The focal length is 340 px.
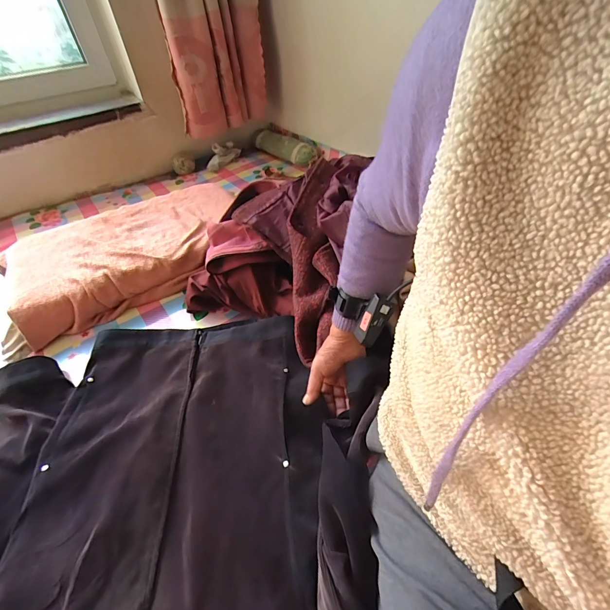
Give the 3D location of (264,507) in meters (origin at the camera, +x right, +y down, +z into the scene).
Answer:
(-0.054, 0.267, 0.446)

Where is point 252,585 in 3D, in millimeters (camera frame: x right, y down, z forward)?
(-61, 327, 394)

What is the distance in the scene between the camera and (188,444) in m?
0.542

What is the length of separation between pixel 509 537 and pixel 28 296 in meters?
0.858

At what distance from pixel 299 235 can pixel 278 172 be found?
74.0 cm

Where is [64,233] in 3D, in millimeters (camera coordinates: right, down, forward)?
(-605, -180, 852)

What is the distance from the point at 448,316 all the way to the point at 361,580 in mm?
322

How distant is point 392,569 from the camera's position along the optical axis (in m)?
0.323

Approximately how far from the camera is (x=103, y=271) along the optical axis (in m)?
0.737

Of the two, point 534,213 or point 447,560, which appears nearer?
point 534,213

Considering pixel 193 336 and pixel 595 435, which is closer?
pixel 595 435

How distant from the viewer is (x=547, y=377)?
0.166 metres

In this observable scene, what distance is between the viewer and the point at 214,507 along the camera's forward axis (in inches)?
17.91

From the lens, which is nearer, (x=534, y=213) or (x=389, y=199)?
(x=534, y=213)

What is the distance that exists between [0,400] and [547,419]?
30.13 inches

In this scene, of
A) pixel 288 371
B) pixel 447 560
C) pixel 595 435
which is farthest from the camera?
pixel 288 371

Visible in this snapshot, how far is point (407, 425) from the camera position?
29.8 centimetres

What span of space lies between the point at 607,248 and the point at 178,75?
1237 millimetres

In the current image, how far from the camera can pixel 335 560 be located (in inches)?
14.27

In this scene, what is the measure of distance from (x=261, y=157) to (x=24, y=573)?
1.364 metres

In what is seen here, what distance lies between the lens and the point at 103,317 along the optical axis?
2.469 ft

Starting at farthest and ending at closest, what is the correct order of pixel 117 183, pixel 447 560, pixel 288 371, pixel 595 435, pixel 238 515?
1. pixel 117 183
2. pixel 288 371
3. pixel 238 515
4. pixel 447 560
5. pixel 595 435

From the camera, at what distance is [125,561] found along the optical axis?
0.419 metres
